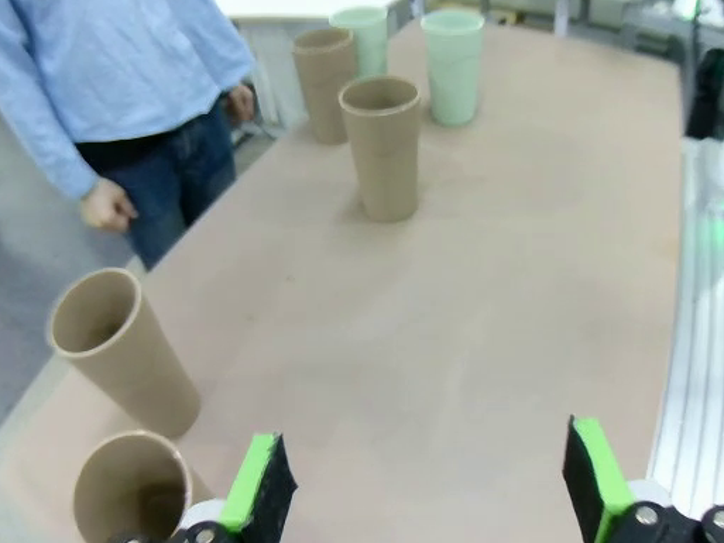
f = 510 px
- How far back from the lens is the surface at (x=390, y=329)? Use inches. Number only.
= 20.6
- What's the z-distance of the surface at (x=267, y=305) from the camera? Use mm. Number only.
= 562
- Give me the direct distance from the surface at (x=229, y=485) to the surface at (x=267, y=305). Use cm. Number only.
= 20.8
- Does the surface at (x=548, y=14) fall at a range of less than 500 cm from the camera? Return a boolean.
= True
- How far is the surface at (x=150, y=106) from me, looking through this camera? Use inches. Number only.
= 30.8
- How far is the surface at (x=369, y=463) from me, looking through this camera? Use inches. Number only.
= 16.9
